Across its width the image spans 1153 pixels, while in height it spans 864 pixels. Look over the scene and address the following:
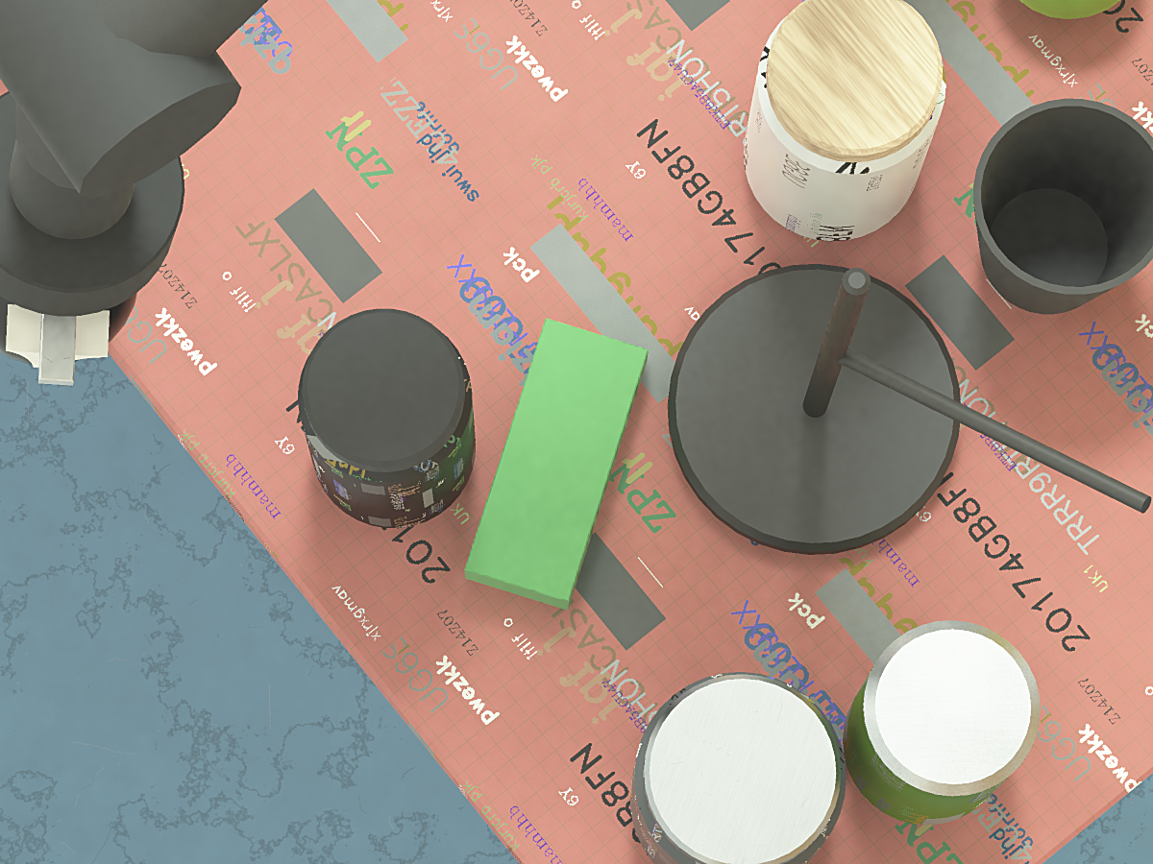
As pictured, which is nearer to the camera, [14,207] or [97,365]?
[14,207]

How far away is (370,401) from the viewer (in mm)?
1658

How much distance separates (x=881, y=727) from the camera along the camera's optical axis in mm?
1650

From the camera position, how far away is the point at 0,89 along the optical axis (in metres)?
1.82

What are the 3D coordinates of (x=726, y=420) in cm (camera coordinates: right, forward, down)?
(6.0, 178.1, -0.5)

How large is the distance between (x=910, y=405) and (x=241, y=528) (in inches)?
39.08

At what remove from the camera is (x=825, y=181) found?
1.71 m

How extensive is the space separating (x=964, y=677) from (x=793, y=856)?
0.304 ft

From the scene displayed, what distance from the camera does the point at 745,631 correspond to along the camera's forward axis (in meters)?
1.78

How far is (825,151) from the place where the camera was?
1675 mm

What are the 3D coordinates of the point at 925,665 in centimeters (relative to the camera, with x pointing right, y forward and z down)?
(13.0, 165.5, 8.7)

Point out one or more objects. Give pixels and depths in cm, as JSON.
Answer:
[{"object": "jar", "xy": [843, 115], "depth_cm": 167.4}]

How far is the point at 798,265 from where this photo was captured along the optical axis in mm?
1795

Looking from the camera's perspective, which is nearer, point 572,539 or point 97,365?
point 572,539

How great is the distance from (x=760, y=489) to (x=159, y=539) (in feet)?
3.26

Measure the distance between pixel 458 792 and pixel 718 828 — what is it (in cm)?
103.6

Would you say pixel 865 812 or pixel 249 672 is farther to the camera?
pixel 249 672

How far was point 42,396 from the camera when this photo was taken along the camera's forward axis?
272.7cm
